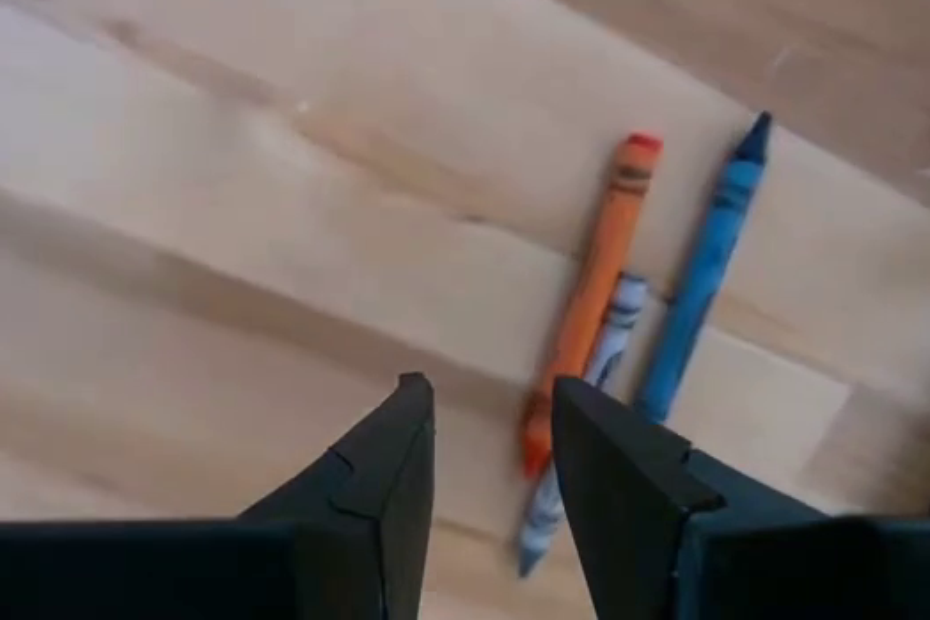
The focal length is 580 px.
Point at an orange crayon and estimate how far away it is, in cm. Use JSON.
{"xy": [639, 150], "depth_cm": 13.9}
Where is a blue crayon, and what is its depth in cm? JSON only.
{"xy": [717, 235], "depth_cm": 14.5}
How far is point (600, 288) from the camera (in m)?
0.15
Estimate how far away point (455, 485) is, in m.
0.16
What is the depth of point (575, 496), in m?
0.09
